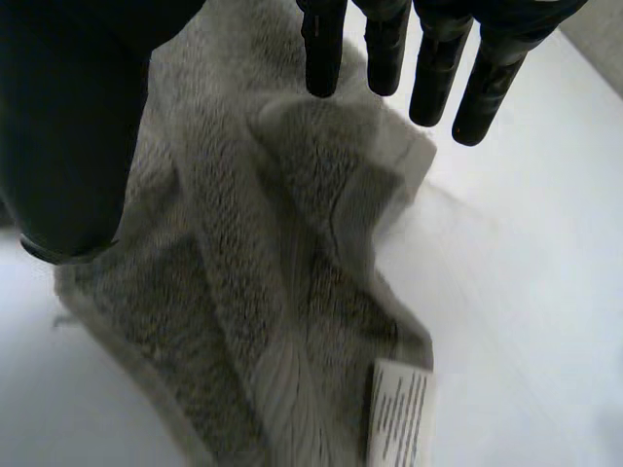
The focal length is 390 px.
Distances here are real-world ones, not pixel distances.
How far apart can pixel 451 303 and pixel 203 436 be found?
156 millimetres

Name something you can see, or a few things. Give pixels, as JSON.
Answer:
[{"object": "grey towel", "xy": [264, 264]}]

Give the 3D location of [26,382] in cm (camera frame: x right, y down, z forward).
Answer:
(-10.6, 5.8, 14.3)

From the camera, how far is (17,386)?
142 millimetres

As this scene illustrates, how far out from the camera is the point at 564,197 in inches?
13.70

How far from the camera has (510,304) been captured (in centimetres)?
25.3

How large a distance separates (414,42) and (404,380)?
31.5 centimetres

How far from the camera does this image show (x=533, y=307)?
261mm

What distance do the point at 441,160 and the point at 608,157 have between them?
0.28 metres

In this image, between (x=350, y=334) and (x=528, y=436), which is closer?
(x=350, y=334)

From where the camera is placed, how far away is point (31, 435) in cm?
13.8

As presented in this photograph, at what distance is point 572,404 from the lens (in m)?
0.23

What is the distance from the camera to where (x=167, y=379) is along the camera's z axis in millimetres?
155

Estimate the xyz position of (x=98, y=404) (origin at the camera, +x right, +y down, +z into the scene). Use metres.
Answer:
(-0.082, 0.068, 0.148)

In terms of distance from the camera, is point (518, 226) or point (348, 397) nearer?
point (348, 397)

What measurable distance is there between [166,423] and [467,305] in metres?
0.18

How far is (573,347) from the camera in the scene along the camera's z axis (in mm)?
259

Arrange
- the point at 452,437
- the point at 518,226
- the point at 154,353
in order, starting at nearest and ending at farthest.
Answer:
the point at 154,353 → the point at 452,437 → the point at 518,226
